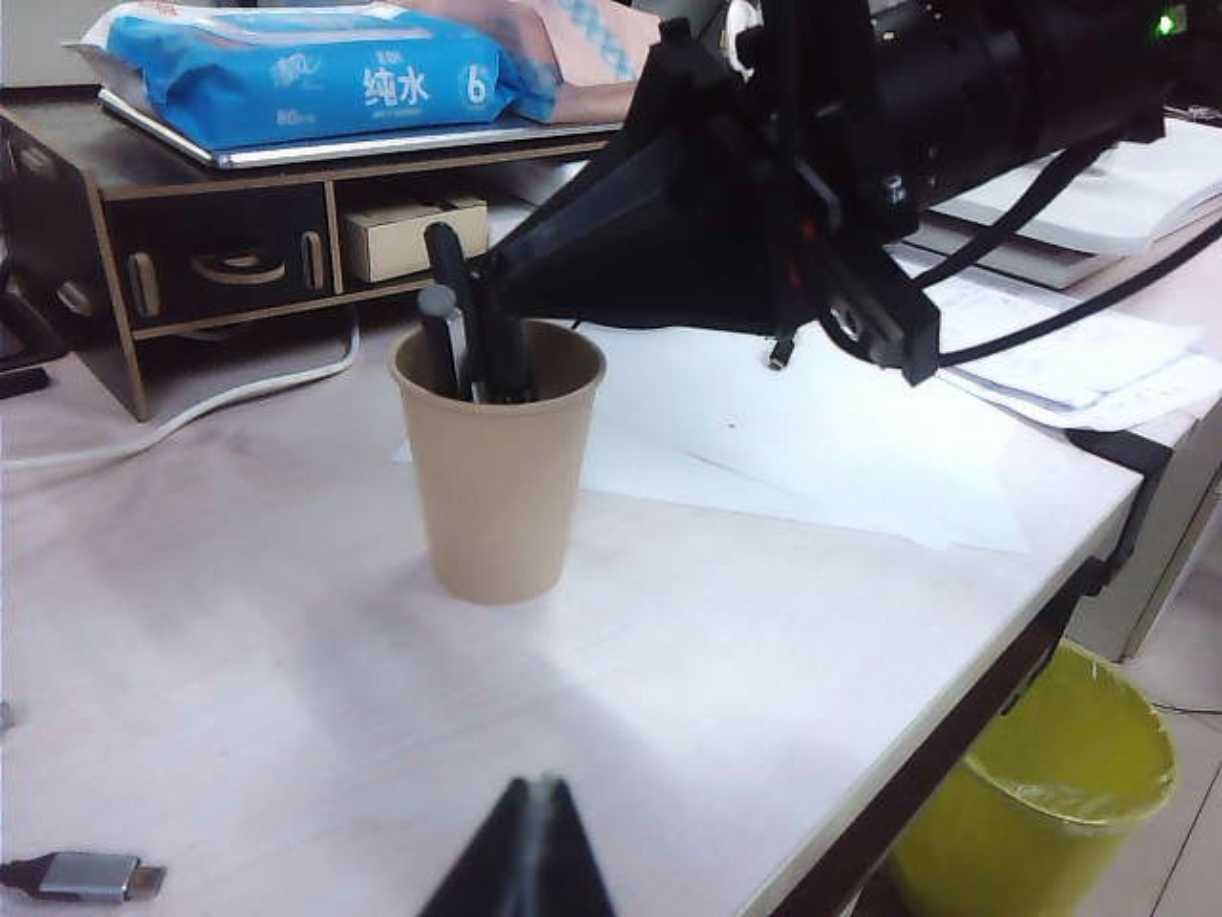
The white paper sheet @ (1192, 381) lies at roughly 56.6 cm from the camera.
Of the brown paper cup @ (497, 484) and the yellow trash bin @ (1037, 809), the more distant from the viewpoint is the yellow trash bin.
